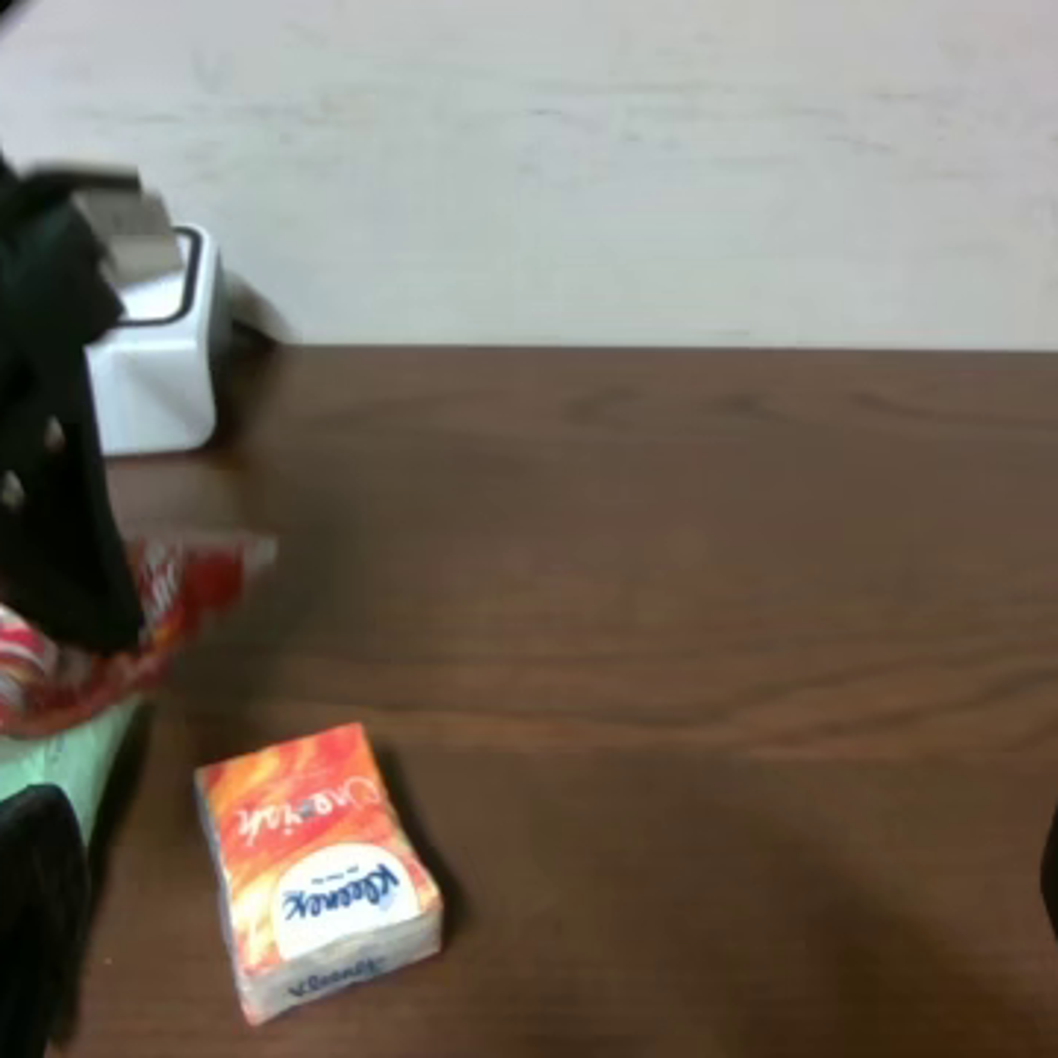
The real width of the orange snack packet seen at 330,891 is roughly 4.8 cm.
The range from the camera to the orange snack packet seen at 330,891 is 24.2 cm.
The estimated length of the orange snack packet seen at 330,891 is 6.9 cm.
